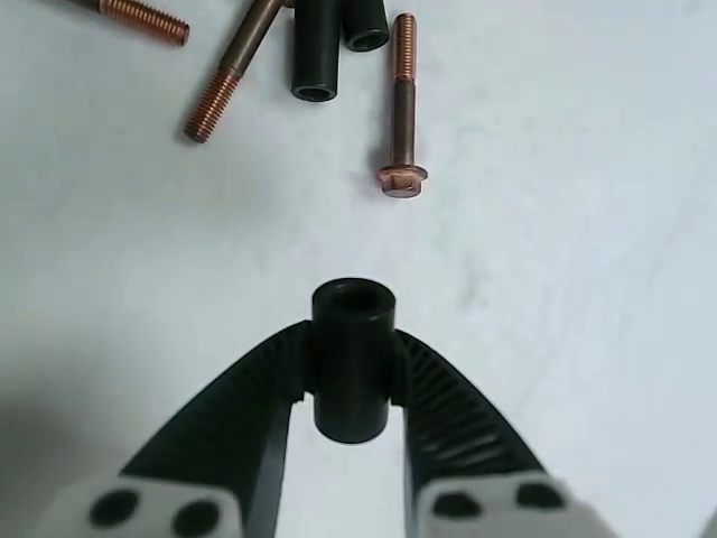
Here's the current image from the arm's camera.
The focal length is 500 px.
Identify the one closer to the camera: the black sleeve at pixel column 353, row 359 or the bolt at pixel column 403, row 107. the black sleeve
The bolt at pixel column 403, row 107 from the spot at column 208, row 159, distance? about 8.0cm
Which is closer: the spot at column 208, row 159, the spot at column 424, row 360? the spot at column 424, row 360
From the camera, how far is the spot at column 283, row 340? about 12.5cm
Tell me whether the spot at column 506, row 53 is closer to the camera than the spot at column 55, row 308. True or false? false
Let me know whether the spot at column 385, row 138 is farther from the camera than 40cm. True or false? false
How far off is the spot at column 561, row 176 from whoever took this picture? about 22.8cm
